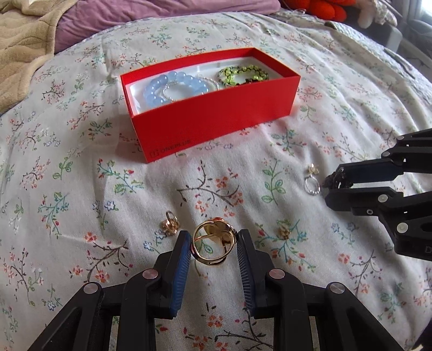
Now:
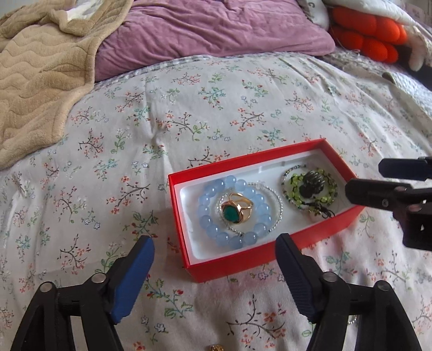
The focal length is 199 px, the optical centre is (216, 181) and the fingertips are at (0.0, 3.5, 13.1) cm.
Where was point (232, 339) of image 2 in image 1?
[186, 206]
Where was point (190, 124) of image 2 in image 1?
[140, 59]
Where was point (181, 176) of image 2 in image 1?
[131, 76]
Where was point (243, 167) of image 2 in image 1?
[183, 67]
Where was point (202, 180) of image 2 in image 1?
[149, 78]
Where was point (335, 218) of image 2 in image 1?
[268, 83]
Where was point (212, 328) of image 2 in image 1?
[163, 201]
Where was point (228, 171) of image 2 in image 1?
[170, 71]
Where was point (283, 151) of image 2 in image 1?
[217, 54]
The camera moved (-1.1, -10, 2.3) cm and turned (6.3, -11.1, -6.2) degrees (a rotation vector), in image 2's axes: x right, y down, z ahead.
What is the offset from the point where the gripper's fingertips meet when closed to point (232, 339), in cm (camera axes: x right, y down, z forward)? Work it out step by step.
In image 1: (186, 206)
Lens distortion: too large to triangulate
Estimated depth ~ 13.3 cm
Right of the camera ~ 1.5 cm
Down from the camera ~ 13.8 cm
From the fingertips = (right, down, depth) - fingertips = (1.5, 13.8, 13.3) - (0.0, 3.5, 13.1) = (1.5, 10.3, 0.2) cm
Between the fingers? no
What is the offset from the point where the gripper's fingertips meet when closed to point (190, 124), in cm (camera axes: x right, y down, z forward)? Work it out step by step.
In image 1: (140, 59)
Lens distortion: too large to triangulate
Estimated depth ~ 29.8 cm
Right of the camera ~ -4.0 cm
Down from the camera ~ -8.9 cm
From the fingertips = (right, down, depth) - fingertips = (-4.0, -8.9, 29.8) - (0.0, 3.5, 13.1) = (-4.0, -12.4, 16.7) cm
Between the fingers? no
